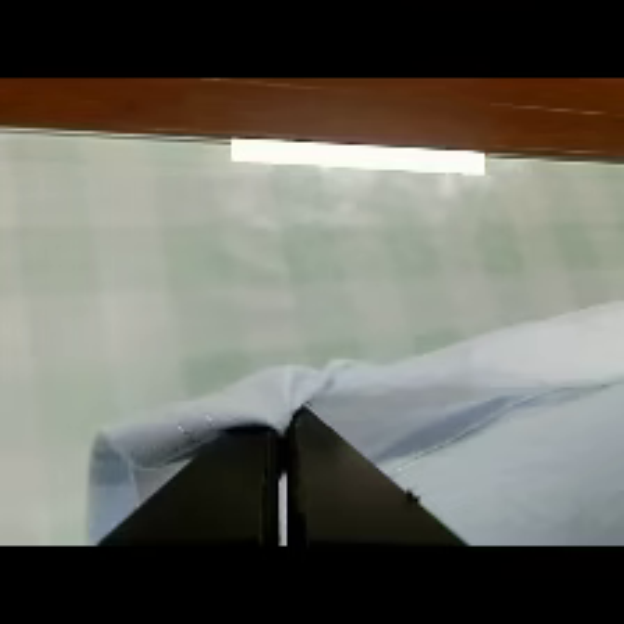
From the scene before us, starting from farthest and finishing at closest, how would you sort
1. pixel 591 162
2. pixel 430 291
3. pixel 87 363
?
pixel 591 162 → pixel 430 291 → pixel 87 363

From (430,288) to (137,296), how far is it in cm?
19.7

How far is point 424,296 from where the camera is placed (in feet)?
1.471

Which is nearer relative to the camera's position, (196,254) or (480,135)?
(196,254)

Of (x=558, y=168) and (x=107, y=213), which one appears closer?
(x=107, y=213)

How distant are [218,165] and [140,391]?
0.509 ft

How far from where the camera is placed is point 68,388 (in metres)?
0.339

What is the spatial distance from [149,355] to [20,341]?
0.065 metres

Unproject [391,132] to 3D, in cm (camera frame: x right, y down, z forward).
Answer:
(7.3, -13.9, 48.8)

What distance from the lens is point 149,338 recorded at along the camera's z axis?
0.364 meters

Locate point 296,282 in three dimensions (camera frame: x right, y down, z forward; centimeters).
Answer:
(0.4, -2.5, 41.3)

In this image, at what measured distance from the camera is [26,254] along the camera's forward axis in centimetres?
35.4

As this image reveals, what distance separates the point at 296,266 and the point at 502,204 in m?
0.190

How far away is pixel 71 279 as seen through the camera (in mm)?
359

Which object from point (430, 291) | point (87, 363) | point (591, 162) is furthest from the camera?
point (591, 162)

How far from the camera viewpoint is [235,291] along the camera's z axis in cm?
39.5

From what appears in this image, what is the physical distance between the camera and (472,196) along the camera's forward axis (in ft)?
1.637

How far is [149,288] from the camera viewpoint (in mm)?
375

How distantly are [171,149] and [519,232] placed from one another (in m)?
0.266

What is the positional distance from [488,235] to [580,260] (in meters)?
0.086

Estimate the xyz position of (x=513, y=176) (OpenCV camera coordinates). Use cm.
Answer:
(17.5, -11.4, 52.4)

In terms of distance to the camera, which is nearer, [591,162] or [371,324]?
[371,324]

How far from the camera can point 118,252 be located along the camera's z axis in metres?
0.375
